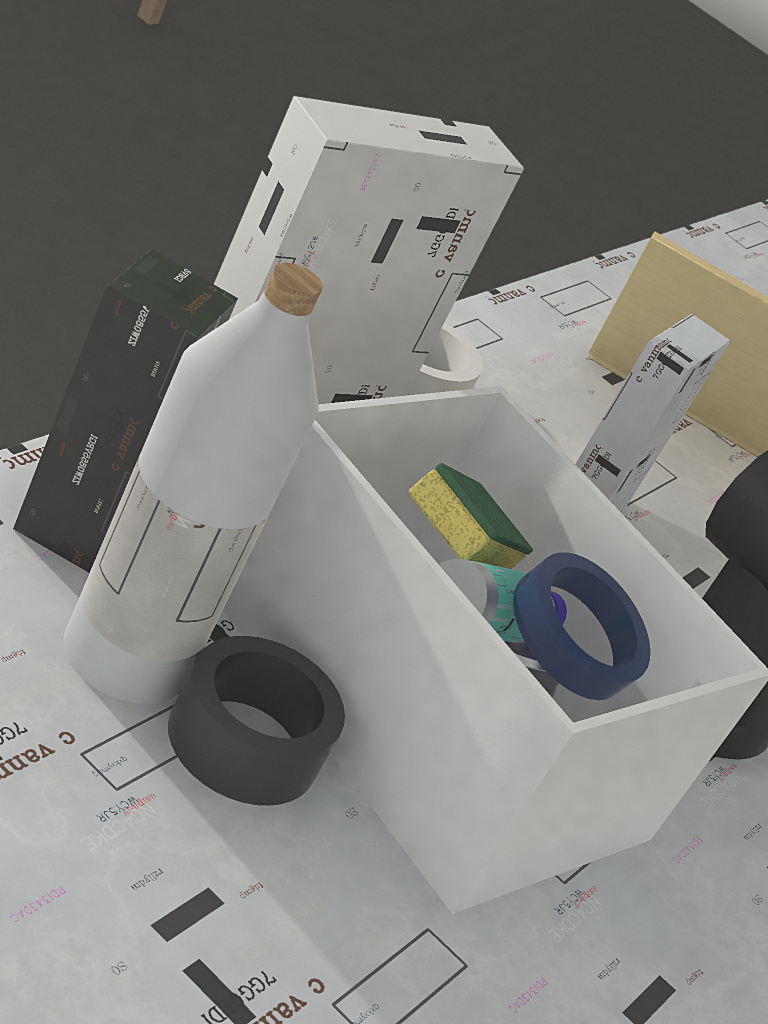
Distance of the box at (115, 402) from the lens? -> Around 1.20 m.
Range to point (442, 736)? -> Around 1.15 m.
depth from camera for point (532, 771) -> Around 1.10 m.
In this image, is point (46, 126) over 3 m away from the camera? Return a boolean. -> True
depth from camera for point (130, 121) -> Around 3.69 m.
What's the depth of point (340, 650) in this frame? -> Around 1.22 m.
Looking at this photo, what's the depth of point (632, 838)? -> Around 1.28 m.
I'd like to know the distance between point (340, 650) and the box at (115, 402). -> Around 0.22 m.
